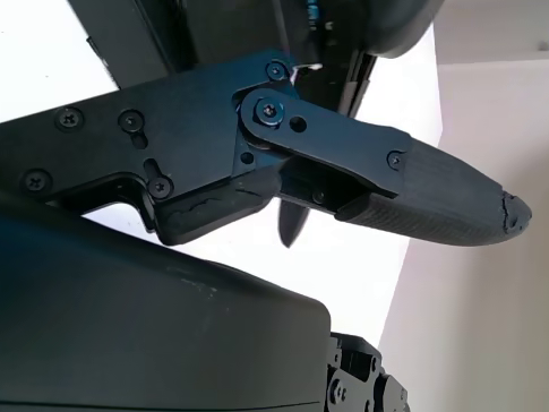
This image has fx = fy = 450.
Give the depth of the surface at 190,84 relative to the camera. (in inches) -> It's roughly 3.1 inches from the lens.
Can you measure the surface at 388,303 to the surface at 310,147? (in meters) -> approx 0.811 meters
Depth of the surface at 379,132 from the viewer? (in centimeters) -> The surface at 379,132 sits about 8.7 centimeters away.
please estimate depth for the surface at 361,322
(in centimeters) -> Roughly 70.3 centimeters from the viewpoint.
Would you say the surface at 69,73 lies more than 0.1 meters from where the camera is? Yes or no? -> Yes
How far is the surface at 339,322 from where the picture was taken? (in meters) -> Roughly 0.609 meters.
